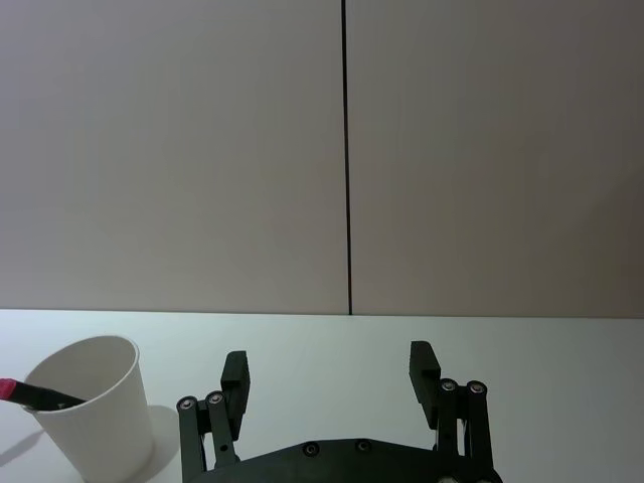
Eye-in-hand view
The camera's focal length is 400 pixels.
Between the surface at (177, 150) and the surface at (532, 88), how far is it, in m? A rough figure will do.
0.39 m

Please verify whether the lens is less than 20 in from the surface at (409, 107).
Yes

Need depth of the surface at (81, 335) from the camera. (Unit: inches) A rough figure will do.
22 in

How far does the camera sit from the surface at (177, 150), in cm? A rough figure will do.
47 cm

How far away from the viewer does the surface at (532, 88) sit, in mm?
398 mm

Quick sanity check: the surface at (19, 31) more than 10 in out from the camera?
Yes

